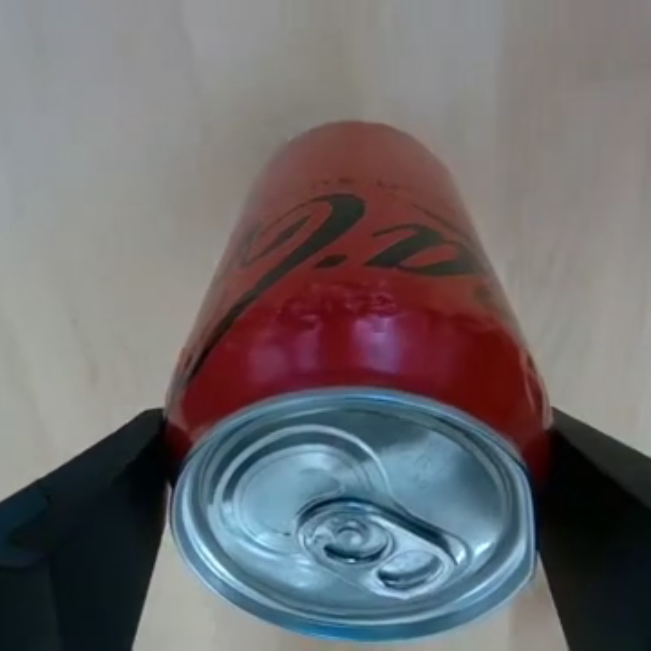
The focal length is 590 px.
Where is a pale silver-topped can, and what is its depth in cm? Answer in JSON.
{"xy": [353, 523], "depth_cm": 8.2}
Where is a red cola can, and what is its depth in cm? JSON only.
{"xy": [357, 404], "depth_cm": 7.3}
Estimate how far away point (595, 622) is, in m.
0.07
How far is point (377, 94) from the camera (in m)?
0.18
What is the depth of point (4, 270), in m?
0.22
